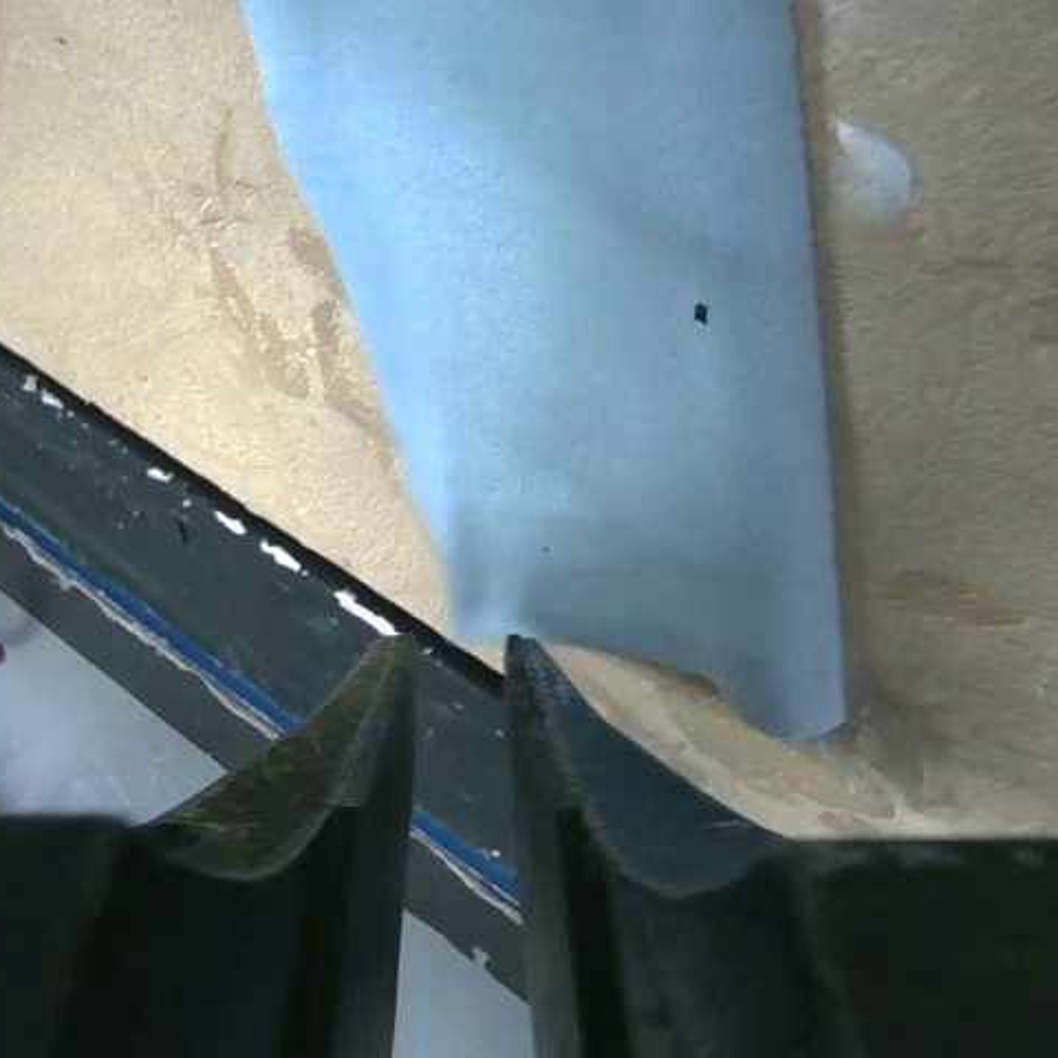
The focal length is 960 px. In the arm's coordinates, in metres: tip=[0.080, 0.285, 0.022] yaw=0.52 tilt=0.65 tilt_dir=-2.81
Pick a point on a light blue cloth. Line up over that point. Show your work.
Light blue cloth: pixel (541, 148)
Where the gripper would land: (521, 639)
Offset right in the picture ≈ 0.002 m
Offset up in the picture ≈ 0.083 m
Picture right, in the arm's axes = (cos(yaw), sin(yaw)) = (cos(0.52), sin(0.52)) = (0.868, 0.497)
Picture up, in the arm's axes = (-sin(yaw), cos(yaw)) = (-0.497, 0.868)
Move = offset right × picture right + offset up × picture up = 0.002 × (0.868, 0.497) + 0.083 × (-0.497, 0.868) = (-0.040, 0.073) m
Target = tip + move = (0.080, 0.285) + (-0.040, 0.073) = (0.040, 0.358) m
Length of the move = √((-0.040)² + 0.073²) = 0.083 m
Lined up before moving (within 0.02 m)? 0.083 ≥ 0.02, so no
